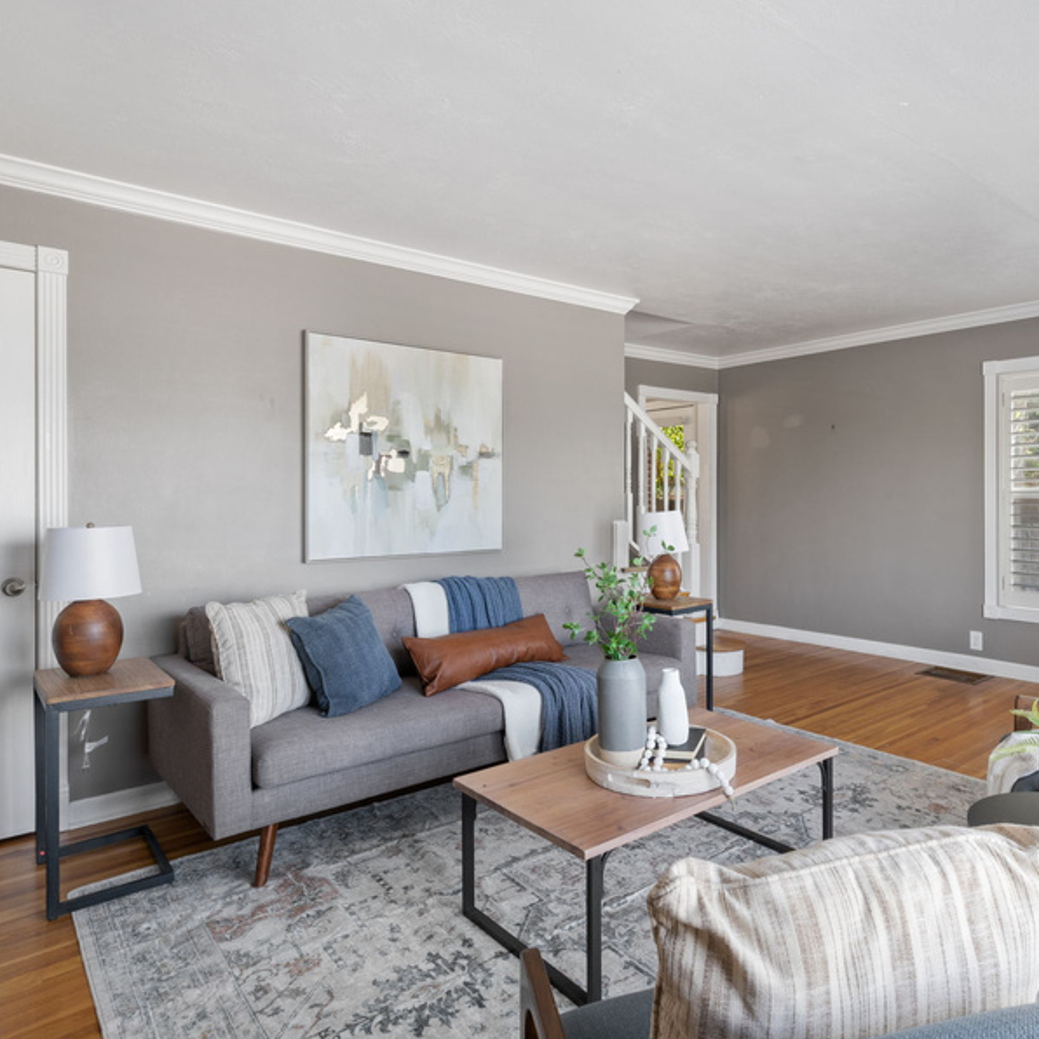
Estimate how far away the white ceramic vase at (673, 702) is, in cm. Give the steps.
Endpoints: (667, 667), (675, 746)
True size ≈ 23.8 cm
Size in the image = √((675 − 667)² + (746 − 667)²) = 79 px
Focal length ≈ 800 px
Distance from the camera = focal length × true size / size in the image = 800 × 23.8 / 79 = 241.0 cm
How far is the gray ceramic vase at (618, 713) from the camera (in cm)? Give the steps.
Endpoints: (627, 658), (629, 769)
True size ≈ 32.9 cm
Size in the image = √((629 − 627)² + (769 − 658)²) = 111 px
Distance from the camera = focal length × true size / size in the image = 800 × 32.9 / 111 = 237.1 cm
